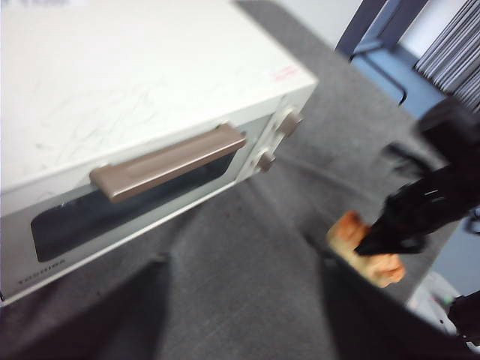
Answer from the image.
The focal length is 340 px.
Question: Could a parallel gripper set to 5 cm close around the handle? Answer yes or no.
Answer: yes

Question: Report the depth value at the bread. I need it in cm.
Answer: 46

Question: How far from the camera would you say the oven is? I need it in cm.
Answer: 28

